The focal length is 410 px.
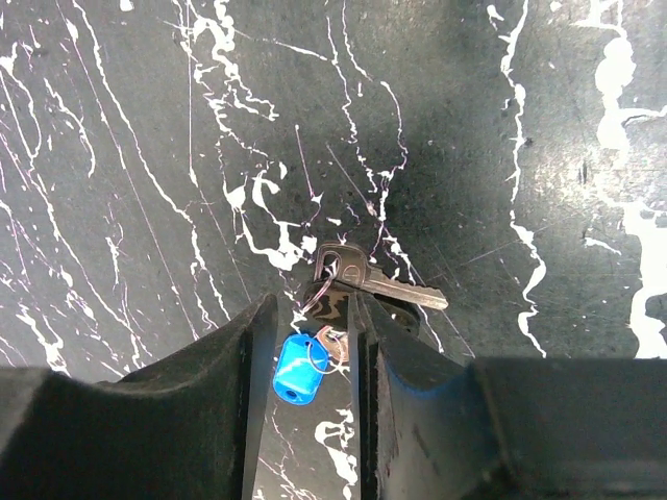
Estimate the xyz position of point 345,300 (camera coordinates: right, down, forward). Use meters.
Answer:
(0.004, 0.018, 0.162)

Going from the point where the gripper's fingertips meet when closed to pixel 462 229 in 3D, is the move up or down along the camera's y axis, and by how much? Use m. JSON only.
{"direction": "up", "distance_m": 0.025}

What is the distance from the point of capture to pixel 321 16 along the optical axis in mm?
122

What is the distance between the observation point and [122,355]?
239 millimetres

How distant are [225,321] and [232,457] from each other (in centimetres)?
12.8

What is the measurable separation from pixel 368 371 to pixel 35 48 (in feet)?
0.57

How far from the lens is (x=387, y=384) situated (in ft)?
0.22

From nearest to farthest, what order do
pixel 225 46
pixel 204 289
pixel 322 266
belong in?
pixel 225 46 → pixel 322 266 → pixel 204 289

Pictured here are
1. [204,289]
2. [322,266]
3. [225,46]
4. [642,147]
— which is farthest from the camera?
[204,289]

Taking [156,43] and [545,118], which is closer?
[545,118]

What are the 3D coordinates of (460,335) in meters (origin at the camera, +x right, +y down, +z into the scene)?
(0.050, 0.033, 0.163)

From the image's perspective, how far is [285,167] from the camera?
0.15 metres

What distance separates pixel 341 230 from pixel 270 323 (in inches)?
1.82

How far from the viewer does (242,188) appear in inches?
6.26

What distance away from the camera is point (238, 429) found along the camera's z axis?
78 mm

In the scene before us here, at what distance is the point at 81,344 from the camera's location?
9.70 inches

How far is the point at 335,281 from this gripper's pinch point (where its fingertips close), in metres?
0.02

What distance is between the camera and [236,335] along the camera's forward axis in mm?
97

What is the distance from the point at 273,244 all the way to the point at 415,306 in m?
0.06

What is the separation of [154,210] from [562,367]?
0.18m

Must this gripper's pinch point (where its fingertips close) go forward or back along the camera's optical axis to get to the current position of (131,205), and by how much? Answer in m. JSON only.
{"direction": "forward", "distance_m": 0.031}

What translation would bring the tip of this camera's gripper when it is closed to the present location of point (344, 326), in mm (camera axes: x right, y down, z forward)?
(12, 13, 21)

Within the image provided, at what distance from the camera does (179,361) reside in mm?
82

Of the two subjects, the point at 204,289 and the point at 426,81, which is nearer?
the point at 426,81

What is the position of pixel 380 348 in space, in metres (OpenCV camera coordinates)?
(0.010, 0.021, 0.090)

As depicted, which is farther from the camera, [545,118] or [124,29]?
[124,29]

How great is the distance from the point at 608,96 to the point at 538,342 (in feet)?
0.29
